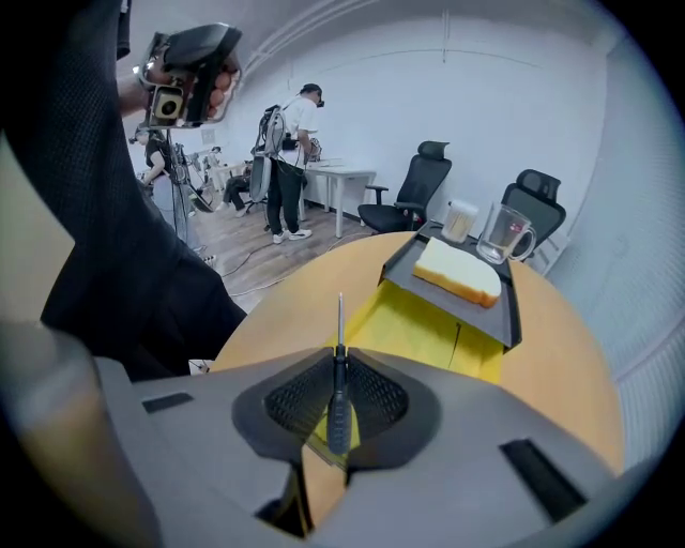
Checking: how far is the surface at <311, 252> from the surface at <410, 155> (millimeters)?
Roughly 1446 millimeters

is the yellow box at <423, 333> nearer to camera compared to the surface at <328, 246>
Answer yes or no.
Yes

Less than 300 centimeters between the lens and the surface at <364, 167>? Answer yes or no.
Yes

